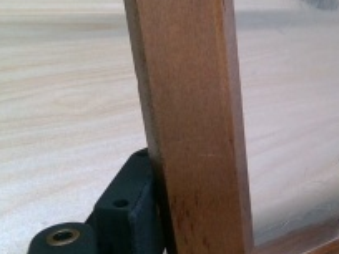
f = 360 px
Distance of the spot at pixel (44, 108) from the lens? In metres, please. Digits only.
0.195

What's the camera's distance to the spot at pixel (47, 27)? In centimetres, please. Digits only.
23.6

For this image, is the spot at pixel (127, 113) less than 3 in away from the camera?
no

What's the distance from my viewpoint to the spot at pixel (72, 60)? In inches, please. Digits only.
8.7

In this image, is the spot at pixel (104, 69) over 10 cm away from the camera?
yes

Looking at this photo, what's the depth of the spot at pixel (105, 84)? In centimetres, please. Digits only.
21.3

